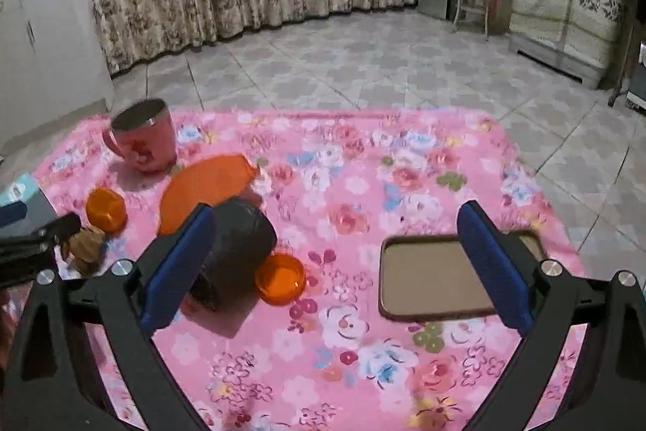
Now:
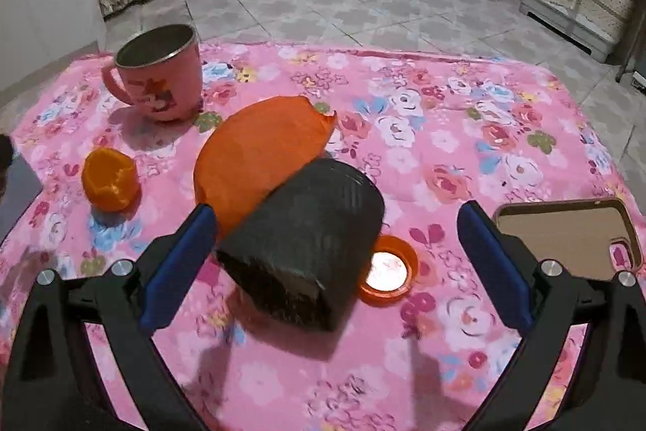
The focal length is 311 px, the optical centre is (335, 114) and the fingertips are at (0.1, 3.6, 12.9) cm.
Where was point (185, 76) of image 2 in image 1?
[161, 138]
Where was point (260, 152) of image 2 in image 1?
[200, 196]
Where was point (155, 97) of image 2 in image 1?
[138, 154]
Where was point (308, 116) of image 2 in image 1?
[240, 169]
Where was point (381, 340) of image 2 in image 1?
[271, 329]
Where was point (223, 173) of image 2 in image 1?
[175, 210]
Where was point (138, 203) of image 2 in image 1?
[124, 227]
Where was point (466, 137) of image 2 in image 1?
[377, 181]
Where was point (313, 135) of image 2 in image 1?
[236, 182]
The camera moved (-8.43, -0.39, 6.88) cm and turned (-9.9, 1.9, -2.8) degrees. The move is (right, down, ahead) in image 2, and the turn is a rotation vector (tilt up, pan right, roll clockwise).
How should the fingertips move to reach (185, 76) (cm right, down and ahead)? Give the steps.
Match in image 1: (161, 138)
Lens distortion: too large to triangulate
Depth by eye ≈ 23.4 cm
Right of the camera ≈ -12.3 cm
Down from the camera ≈ -3.2 cm
Offset = (right, down, depth) − fingertips = (-12.3, -3.2, 23.4) − (0.1, 3.6, 12.9) = (-12.4, -6.8, 10.5) cm
Would closing now pinch that exact spot? no
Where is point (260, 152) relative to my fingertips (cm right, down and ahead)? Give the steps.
Match in image 1: (200, 196)
Lens distortion: too large to triangulate
Depth by eye ≈ 17.6 cm
Right of the camera = (x − centre x) × depth ÷ focal length = (260 − 335) × 17.6 ÷ 311 = -4.2 cm
Down from the camera = (y − centre y) × depth ÷ focal length = (152 − 114) × 17.6 ÷ 311 = 2.2 cm
Offset = (right, down, depth) − fingertips = (-4.2, 2.2, 17.6) − (0.1, 3.6, 12.9) = (-4.3, -1.4, 4.7) cm
Would closing now pinch that exact spot? no
